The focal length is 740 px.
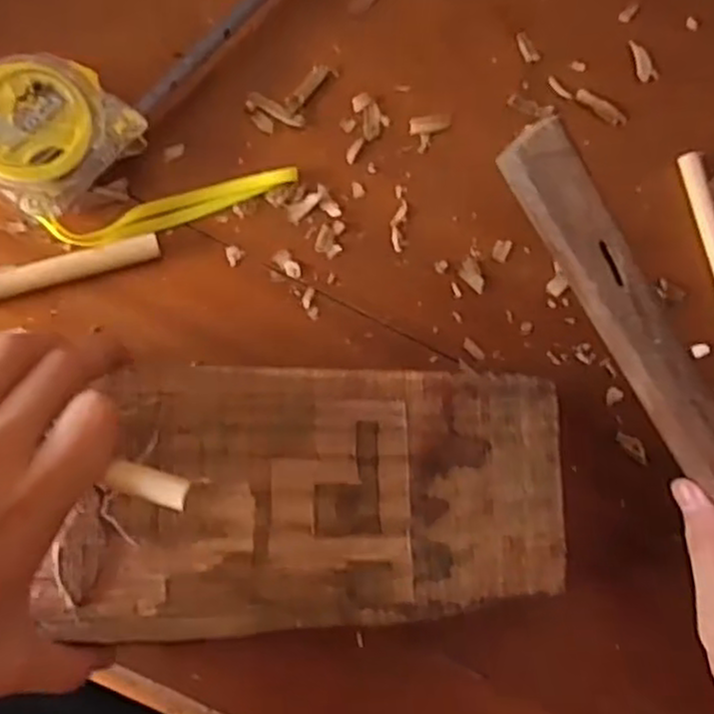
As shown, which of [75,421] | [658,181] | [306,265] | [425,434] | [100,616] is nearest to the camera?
[75,421]

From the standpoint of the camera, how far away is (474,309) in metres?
0.382

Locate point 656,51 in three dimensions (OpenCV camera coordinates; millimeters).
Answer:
(165, -168, 421)

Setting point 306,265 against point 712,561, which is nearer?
point 712,561

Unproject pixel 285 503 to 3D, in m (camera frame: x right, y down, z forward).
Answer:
(-0.031, 0.063, 0.312)

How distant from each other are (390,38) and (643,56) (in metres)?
0.141

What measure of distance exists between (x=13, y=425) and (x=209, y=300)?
12.9 centimetres

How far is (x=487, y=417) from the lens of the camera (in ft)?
1.090

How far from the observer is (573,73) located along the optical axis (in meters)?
0.414

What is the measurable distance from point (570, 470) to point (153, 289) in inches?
8.86

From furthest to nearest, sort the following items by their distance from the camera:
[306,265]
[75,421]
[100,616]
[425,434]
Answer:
1. [306,265]
2. [425,434]
3. [100,616]
4. [75,421]

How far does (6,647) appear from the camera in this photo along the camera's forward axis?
9.69 inches

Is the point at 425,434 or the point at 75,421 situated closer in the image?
the point at 75,421

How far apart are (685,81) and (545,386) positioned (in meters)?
0.207

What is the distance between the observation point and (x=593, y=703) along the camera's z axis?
35.3cm

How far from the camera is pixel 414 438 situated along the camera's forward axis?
0.324 meters

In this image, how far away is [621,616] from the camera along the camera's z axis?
0.364 m

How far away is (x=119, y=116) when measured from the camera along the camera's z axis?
13.64 inches

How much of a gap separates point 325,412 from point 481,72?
211 mm

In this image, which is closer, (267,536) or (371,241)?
(267,536)

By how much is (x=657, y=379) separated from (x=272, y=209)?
7.77 inches

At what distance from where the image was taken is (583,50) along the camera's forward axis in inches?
16.41

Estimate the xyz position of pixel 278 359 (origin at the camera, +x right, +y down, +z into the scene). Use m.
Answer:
(-0.039, 0.002, 0.363)
